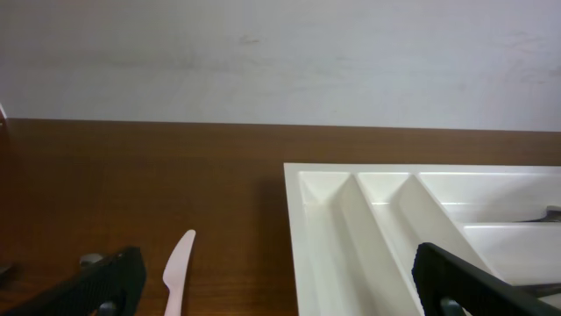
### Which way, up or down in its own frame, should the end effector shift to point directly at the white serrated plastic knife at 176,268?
down

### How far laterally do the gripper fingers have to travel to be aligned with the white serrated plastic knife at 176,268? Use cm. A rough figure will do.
left: 11

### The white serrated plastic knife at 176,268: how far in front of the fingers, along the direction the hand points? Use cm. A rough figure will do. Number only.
14

